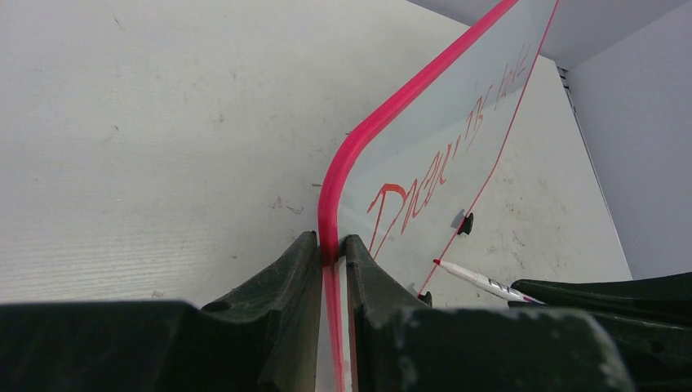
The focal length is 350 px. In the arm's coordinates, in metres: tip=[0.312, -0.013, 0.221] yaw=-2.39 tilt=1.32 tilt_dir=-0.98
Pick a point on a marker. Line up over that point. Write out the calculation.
Marker: pixel (510, 294)
Spot straight below the gripper: (219, 294)
Error right in the picture: about 0.178 m
Error up in the picture: about -0.005 m
Picture right, in the arm's axes = (cos(yaw), sin(yaw)) = (cos(-2.39), sin(-2.39)) = (-0.731, -0.683)
Picture up, in the arm's axes = (-sin(yaw), cos(yaw)) = (0.683, -0.731)
Move = error right * picture right + error up * picture up = 0.178 * (-0.731, -0.683) + (-0.005) * (0.683, -0.731) = (-0.134, -0.118) m
Target = tip + move = (0.312, -0.013) + (-0.134, -0.118) = (0.178, -0.131) m
Distance to move = sqrt((-0.134)^2 + (-0.118)^2) = 0.179 m
Already lined up (within 0.02 m)? 0.179 >= 0.02, so no
